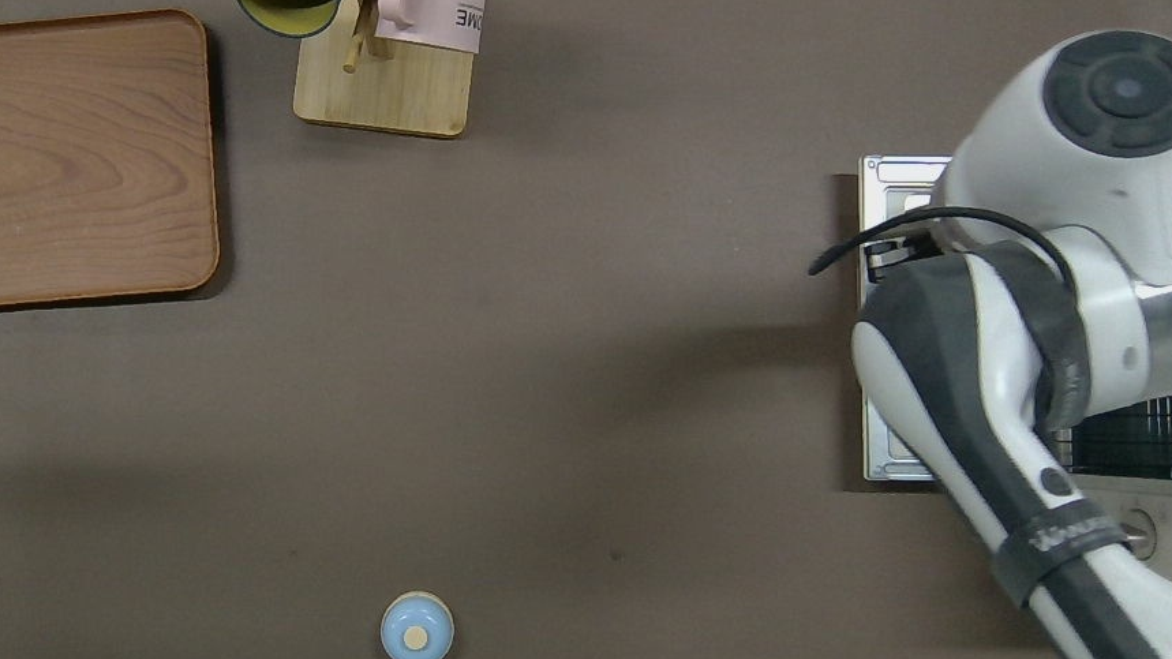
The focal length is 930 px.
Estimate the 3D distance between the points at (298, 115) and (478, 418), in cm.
32.7
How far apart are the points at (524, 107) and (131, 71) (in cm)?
36.8
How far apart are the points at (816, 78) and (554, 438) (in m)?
0.420
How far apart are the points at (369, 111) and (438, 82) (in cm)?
7.0
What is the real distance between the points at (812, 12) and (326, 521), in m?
0.657
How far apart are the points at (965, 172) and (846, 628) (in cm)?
51.1
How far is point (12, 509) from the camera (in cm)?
83.5
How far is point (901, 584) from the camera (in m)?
0.840
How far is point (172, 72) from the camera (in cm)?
87.2
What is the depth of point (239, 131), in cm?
87.4
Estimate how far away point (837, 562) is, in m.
0.840
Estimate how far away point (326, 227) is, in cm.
85.7
